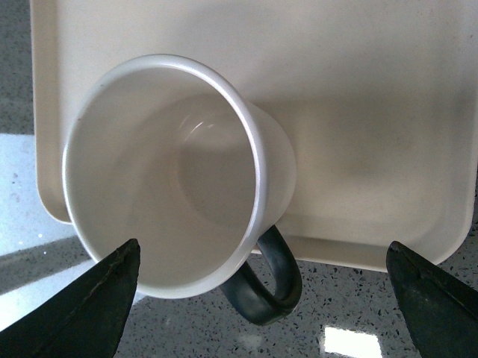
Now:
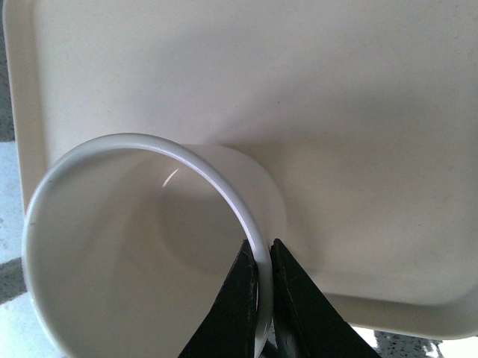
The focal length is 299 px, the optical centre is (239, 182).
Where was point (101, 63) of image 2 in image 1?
[111, 30]
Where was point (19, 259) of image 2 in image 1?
[29, 211]
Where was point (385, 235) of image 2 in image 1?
[354, 180]
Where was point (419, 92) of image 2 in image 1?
[386, 49]
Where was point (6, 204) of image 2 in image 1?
[21, 160]
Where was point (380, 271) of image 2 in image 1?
[348, 215]
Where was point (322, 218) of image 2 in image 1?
[297, 166]
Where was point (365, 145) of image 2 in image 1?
[337, 97]
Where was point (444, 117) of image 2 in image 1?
[407, 71]
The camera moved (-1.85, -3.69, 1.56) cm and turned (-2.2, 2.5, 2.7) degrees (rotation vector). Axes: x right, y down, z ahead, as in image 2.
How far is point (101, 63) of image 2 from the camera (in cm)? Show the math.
Same point in image 1: (111, 30)
Lens distortion: small
Corrected for the turn = (111, 30) rotated by (2.2, -2.5, -2.7) degrees = (85, 19)
Disparity in y = 19 - 63 = -44 px
Pixels from centre = 19 - 182 = -163 px
Depth = (focal length * move down - pixels from centre * move ahead) / disparity = (299 * (-3.69) - (-163) * 1.56) / (-44) = (-1103.31 - (-254.28)) / (-44) = -849.03 / (-44) = 19.3 cm
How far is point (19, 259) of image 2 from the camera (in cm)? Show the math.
Same point in image 1: (29, 211)
Lens distortion: small
Corrected for the turn = (29, 211) rotated by (2.2, -2.5, -2.7) degrees = (11, 211)
Disparity in y = 211 - 259 = -48 px
Pixels from centre = 211 - 182 = 29 px
Depth = (focal length * move down - pixels from centre * move ahead) / disparity = (299 * (-3.69) - 29 * 1.56) / (-48) = (-1103.31 - 45.24) / (-48) = -1148.55 / (-48) = 23.9 cm
